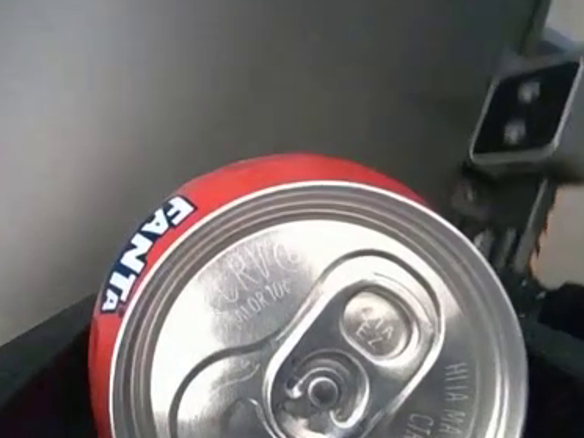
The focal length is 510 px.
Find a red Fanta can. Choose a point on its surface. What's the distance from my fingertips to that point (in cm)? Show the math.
Where the fingertips would meet: pixel (274, 316), depth ≈ 11.0 cm
Red Fanta can: pixel (305, 350), depth ≈ 6.9 cm
Ahead = object depth − fingertip depth = 6.9 − 11.0 = -4.1 cm
Right of the fingertips ≈ 0.1 cm
Down from the fingertips ≈ -0.2 cm
Straight-line distance = √(ahead² + right² + down²) = √((-4.1)² + 0.1² + (-0.2)²) = 4.1 cm
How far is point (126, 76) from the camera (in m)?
0.199
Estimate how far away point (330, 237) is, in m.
0.070
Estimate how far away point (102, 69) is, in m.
0.197
